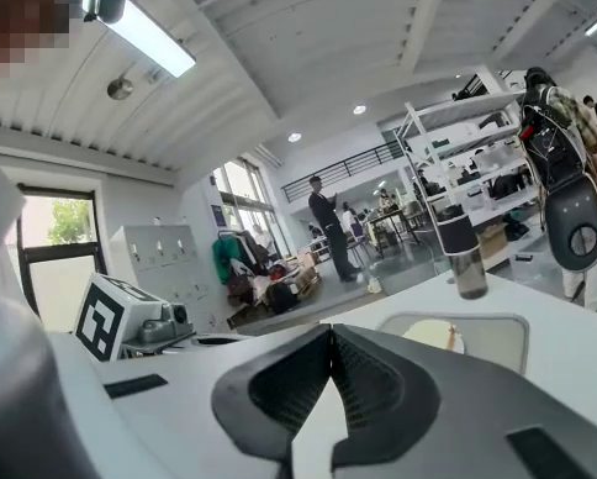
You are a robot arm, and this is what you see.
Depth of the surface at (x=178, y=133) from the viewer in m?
around 2.07 metres
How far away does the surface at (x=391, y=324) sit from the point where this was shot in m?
around 0.46 metres
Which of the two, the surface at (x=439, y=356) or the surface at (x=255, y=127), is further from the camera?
the surface at (x=255, y=127)
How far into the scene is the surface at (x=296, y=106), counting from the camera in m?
around 2.18 metres
